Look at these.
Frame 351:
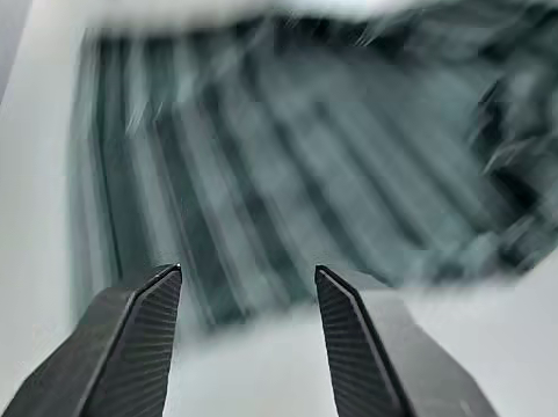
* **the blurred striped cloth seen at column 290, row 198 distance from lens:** 24 centimetres
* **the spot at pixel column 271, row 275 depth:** 20 centimetres
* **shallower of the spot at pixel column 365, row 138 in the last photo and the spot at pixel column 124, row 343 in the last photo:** the spot at pixel column 124, row 343 in the last photo
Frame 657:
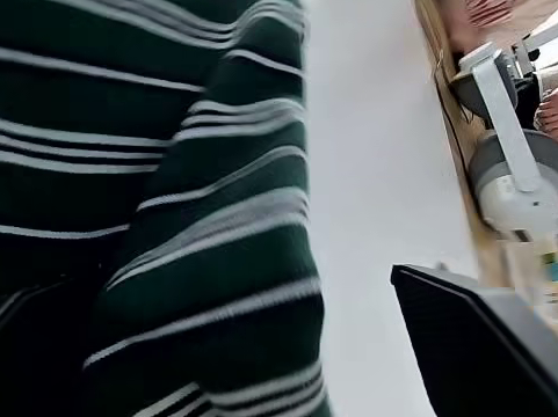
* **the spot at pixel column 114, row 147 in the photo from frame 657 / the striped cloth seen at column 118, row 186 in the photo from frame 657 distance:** 1 centimetre
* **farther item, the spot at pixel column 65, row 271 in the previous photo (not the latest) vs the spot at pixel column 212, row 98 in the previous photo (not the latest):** the spot at pixel column 212, row 98 in the previous photo (not the latest)
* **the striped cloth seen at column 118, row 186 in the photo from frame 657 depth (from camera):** 10 centimetres
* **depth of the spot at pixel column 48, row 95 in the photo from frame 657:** 9 centimetres
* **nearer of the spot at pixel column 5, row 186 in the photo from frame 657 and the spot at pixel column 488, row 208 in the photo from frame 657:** the spot at pixel column 5, row 186 in the photo from frame 657
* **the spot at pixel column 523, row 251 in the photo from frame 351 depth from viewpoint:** 21 centimetres
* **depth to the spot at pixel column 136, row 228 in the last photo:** 9 centimetres
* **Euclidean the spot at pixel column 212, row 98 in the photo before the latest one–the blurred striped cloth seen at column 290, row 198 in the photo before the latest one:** 12 centimetres
